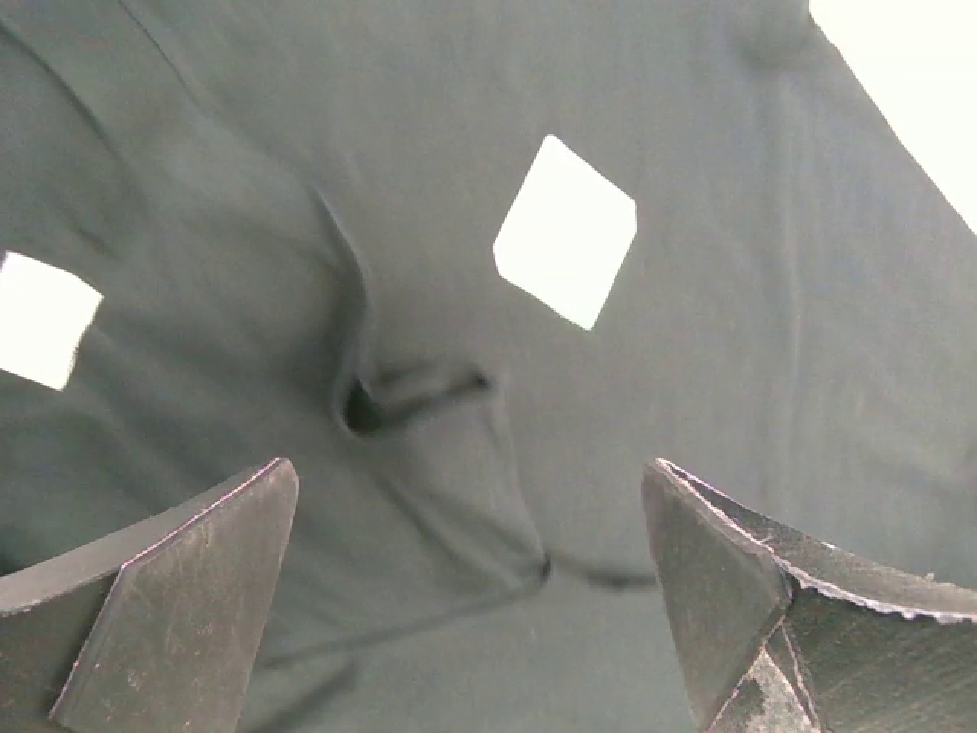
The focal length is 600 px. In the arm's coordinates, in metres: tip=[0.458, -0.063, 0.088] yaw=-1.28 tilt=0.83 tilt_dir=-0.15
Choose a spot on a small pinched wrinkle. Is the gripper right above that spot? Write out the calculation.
Small pinched wrinkle: at (406, 400)
Going straight down, the gripper lands at: (387, 419)
Error right in the picture: about 0.007 m
Error up in the picture: about 0.006 m
Picture right, in the arm's axes = (cos(yaw), sin(yaw)) = (cos(-1.28), sin(-1.28)) = (0.287, -0.958)
Picture up, in the arm's axes = (-sin(yaw), cos(yaw)) = (0.958, 0.287)
Move = error right * picture right + error up * picture up = 0.007 * (0.287, -0.958) + 0.006 * (0.958, 0.287) = (0.008, -0.005) m
Target = tip + move = (0.458, -0.063) + (0.008, -0.005) = (0.466, -0.068) m
Distance to move = sqrt(0.008^2 + (-0.005)^2) = 0.009 m
Lined up (within 0.02 m)? 0.009 < 0.02, so yes
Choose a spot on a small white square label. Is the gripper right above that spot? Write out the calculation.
Small white square label: at (564, 229)
Going straight down, the gripper lands at: (387, 419)
Error right in the picture: about 0.071 m
Error up in the picture: about 0.071 m
Picture right, in the arm's axes = (cos(yaw), sin(yaw)) = (cos(-1.28), sin(-1.28)) = (0.287, -0.958)
Picture up, in the arm's axes = (-sin(yaw), cos(yaw)) = (0.958, 0.287)
Move = error right * picture right + error up * picture up = 0.071 * (0.287, -0.958) + 0.071 * (0.958, 0.287) = (0.088, -0.048) m
Target = tip + move = (0.458, -0.063) + (0.088, -0.048) = (0.546, -0.111) m
Distance to move = sqrt(0.088^2 + (-0.048)^2) = 0.100 m
Lined up (within 0.02 m)? 0.100 >= 0.02, so no
